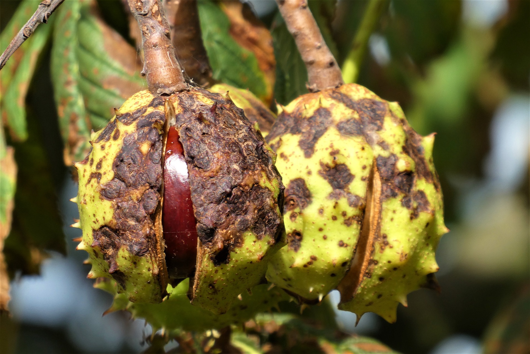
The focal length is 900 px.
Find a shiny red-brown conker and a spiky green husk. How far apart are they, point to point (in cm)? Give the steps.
Shiny red-brown conker: pixel (178, 211), depth ≈ 19.8 cm
Spiky green husk: pixel (339, 201), depth ≈ 22.0 cm
Offset across the image ≈ 3.8 cm
Depth offset = 22.0 - 19.8 = 2.2 cm
Straight-line distance = √(offset across the image² + depth offset²) = √(3.8² + 2.2²) = 4.4 cm
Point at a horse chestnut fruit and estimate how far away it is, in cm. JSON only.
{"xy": [179, 199], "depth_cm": 19.7}
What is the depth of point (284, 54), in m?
0.30
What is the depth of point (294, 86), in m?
0.30
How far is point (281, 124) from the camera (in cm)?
23.6
